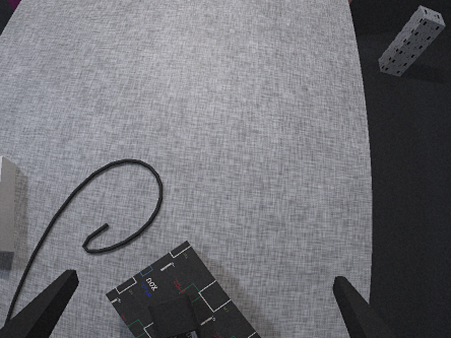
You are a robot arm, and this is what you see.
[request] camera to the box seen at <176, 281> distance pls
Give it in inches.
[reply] 9.4
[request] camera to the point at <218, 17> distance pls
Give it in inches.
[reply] 15.9
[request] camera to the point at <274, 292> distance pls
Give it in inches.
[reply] 11.4
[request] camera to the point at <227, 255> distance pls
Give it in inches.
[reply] 11.8
